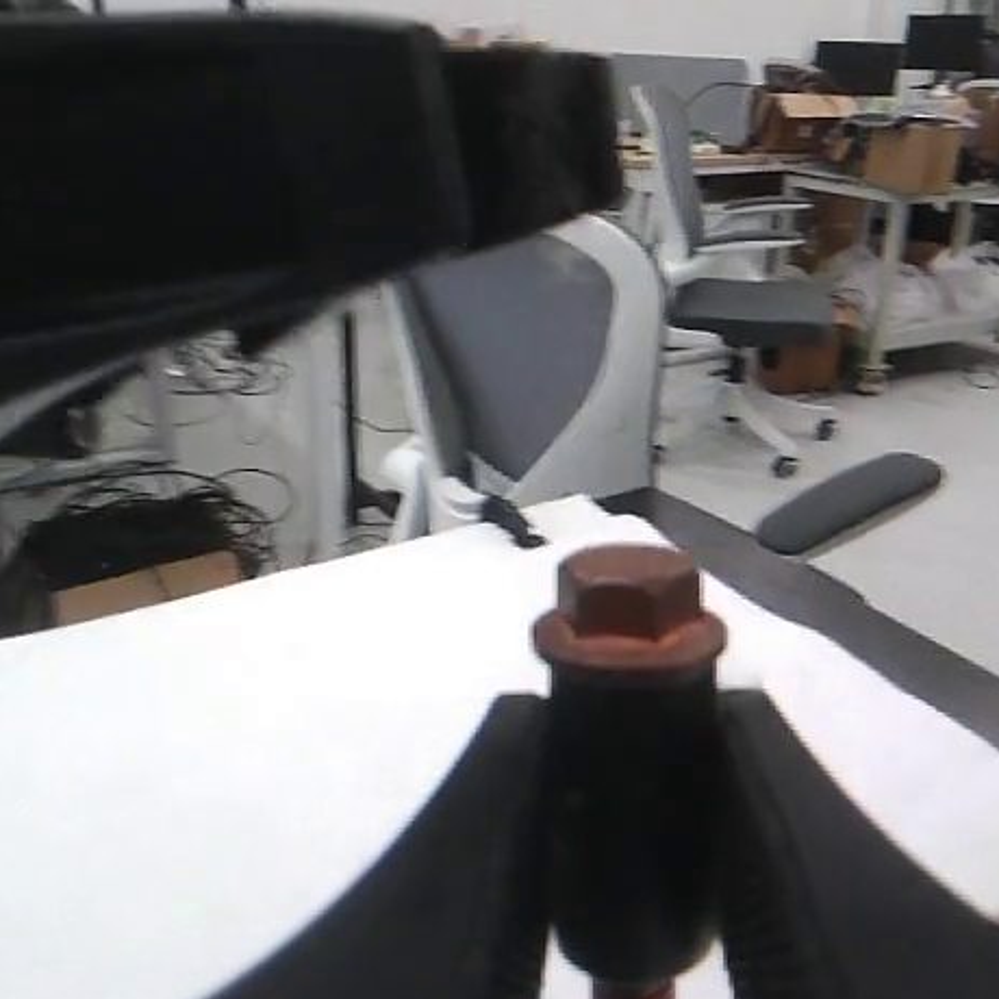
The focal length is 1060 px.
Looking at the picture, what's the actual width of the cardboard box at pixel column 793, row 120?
7.3 in
